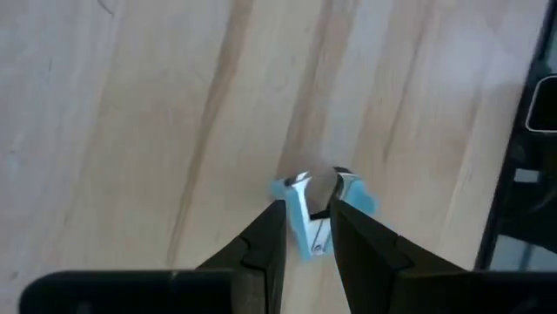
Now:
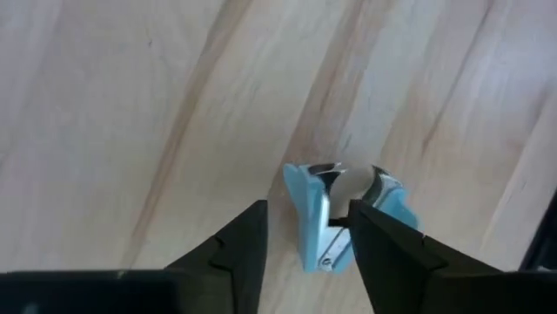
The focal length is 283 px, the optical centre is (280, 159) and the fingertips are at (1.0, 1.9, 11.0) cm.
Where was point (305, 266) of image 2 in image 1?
[301, 253]
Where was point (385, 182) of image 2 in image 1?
[345, 177]
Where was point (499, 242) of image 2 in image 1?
[458, 224]
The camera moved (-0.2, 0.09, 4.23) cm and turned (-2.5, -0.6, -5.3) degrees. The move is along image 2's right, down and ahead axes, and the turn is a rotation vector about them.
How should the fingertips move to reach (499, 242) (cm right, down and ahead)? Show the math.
Same point in image 1: (458, 224)
Lens distortion: small
With the camera's turn undone = (458, 224) rotated by (2.5, 0.6, 5.3) degrees = (454, 228)
Disparity in x = 454 − 499 = -45 px
Pixels from centre = 454 − 280 = 174 px
Depth = (focal length × move right − pixels from centre × move ahead) ÷ disparity = (283 × (-0.2) − 174 × 4.23) ÷ (-45) = (-56.6 − 736.02) ÷ (-45) = -792.62 ÷ (-45) = 17.6 cm
Right of the camera ≈ 13.8 cm
Down from the camera ≈ 5.2 cm
Offset = (right, down, depth) − fingertips = (13.8, 5.2, 17.6) − (1.0, 1.9, 11.0) = (12.8, 3.3, 6.6) cm
Would closing now pinch that exact spot? no
